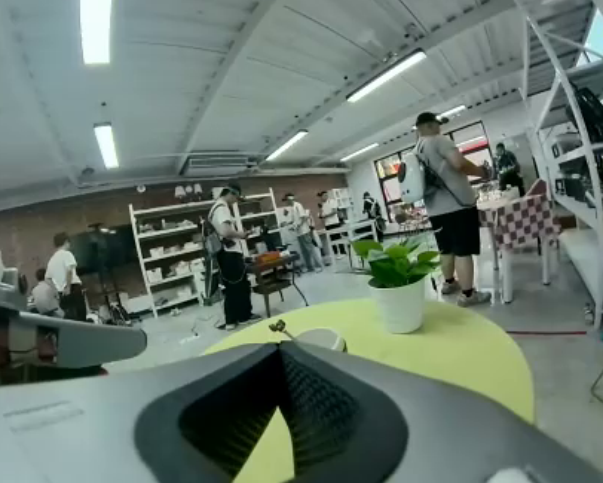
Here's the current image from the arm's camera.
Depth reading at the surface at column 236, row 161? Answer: 4.07 meters
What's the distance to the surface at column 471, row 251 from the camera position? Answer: 1.51 meters
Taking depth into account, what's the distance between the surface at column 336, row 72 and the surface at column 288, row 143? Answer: 1.43 meters
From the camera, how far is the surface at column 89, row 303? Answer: 2.74 meters
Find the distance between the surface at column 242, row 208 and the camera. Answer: 4.38 meters
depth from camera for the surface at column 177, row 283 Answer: 3.46 meters
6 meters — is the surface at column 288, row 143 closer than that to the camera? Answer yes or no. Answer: Yes
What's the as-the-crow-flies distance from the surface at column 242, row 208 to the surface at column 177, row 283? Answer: 1.90 meters
